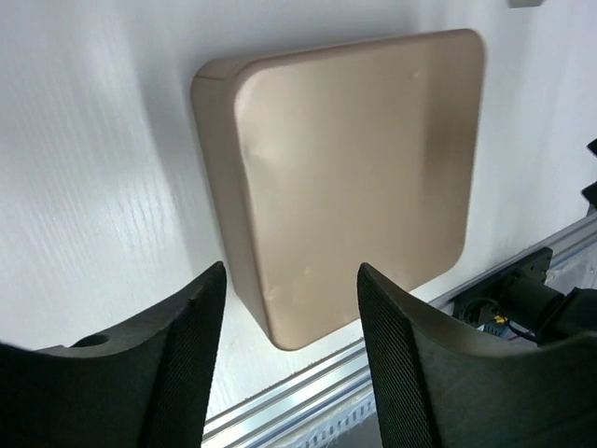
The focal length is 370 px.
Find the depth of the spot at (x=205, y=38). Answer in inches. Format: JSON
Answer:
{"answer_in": 8.2}
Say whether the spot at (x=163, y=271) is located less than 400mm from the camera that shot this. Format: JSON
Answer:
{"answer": true}
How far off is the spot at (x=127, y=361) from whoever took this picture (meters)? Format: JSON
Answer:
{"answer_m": 0.062}
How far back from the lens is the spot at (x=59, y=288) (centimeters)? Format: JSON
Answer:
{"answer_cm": 21.8}
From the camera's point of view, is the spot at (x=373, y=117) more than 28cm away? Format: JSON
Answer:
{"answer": false}
